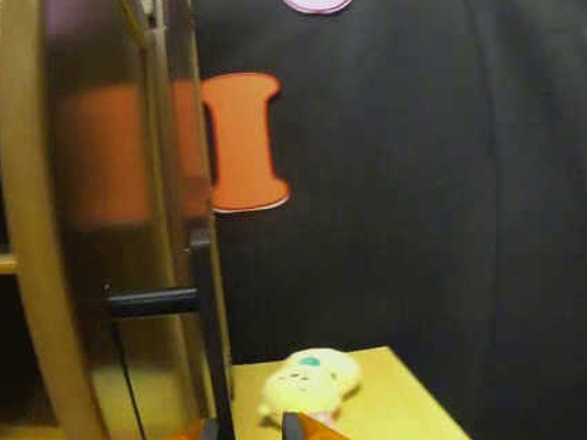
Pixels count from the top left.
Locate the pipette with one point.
This photo doesn't show any pipette.
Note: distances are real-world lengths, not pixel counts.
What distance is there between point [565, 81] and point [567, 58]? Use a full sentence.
Taking depth into account, point [565, 81] and point [567, 58] are 63 mm apart.
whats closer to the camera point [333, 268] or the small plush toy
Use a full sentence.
Of the two, point [333, 268] and the small plush toy, the one nearest the camera is the small plush toy.
